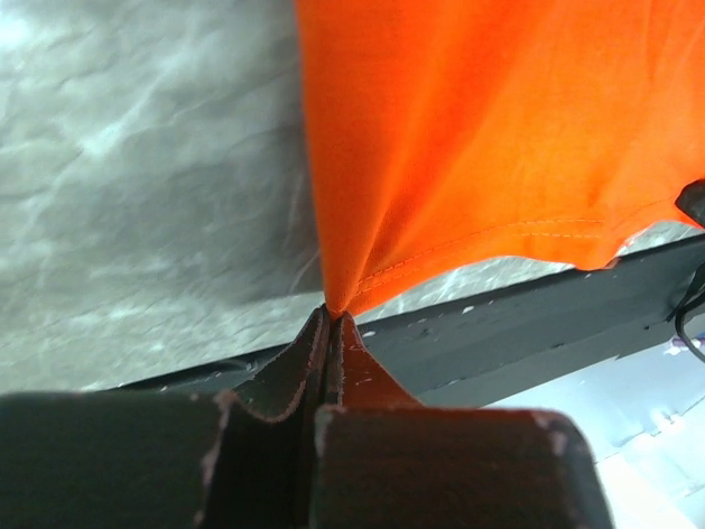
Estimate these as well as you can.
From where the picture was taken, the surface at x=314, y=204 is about 13.4 centimeters away.
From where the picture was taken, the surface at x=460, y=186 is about 14.8 centimeters away.
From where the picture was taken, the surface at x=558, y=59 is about 13.0 centimeters away.
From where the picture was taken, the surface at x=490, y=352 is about 24.9 centimeters away.
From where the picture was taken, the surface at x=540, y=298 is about 23.2 centimeters away.
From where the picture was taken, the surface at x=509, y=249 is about 18.4 centimeters away.
